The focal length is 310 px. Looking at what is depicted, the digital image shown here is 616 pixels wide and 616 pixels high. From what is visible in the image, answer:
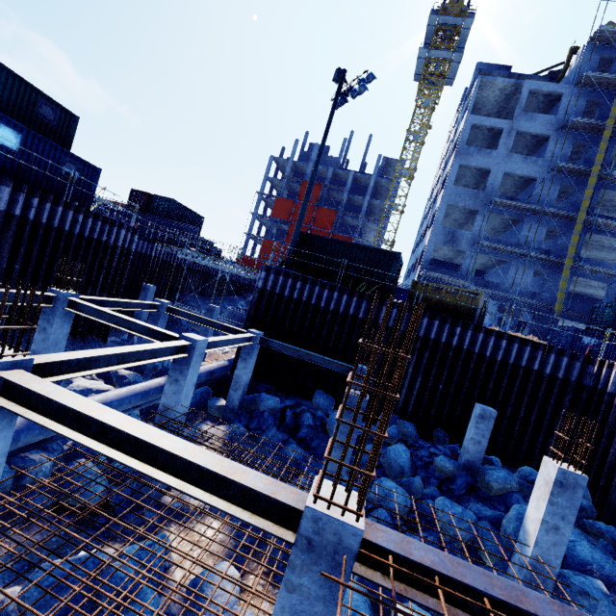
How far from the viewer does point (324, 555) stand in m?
3.01

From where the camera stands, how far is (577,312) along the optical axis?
1070 inches

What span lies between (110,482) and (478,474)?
1280 cm

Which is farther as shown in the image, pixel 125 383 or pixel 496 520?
pixel 125 383

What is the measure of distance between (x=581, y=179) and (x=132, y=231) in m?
36.7

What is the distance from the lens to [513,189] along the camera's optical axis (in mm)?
32219

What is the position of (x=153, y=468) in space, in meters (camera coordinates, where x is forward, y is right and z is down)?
(3.71, -1.86, 1.93)

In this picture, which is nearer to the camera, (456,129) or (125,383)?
(125,383)

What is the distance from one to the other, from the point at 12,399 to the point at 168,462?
2.47 metres

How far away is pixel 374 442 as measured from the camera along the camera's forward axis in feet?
10.9

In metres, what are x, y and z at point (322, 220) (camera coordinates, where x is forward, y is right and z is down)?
(54.62, 2.65, -15.45)

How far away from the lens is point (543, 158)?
28359 mm

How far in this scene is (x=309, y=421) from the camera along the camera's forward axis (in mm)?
13812

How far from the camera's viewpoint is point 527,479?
1140 cm

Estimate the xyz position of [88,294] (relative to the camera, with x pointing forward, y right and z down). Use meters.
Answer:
(16.02, -11.44, -0.73)

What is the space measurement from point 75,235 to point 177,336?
981 centimetres

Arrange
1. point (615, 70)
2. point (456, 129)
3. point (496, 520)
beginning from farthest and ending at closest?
point (456, 129) → point (615, 70) → point (496, 520)

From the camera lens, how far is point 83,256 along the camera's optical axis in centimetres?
1533

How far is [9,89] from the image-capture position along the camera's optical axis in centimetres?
1461

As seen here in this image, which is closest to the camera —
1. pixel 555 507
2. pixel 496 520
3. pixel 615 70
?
pixel 555 507

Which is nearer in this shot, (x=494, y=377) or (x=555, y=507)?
(x=555, y=507)

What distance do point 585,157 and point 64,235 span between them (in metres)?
39.7

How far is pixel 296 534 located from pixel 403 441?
1212 cm
